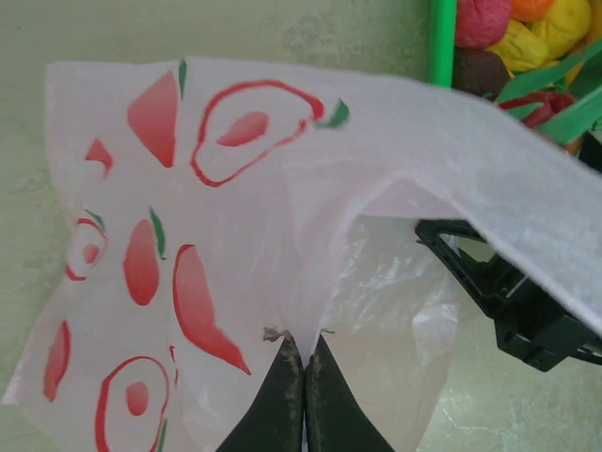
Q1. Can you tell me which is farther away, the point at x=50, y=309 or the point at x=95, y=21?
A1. the point at x=95, y=21

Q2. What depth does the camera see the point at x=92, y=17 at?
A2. 0.388 m

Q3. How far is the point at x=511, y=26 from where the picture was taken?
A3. 0.403 m

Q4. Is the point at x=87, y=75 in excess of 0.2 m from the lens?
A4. yep

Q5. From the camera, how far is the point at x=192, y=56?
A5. 0.398 m

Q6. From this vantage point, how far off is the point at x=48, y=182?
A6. 0.356 m

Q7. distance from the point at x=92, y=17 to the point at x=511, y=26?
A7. 0.457 m

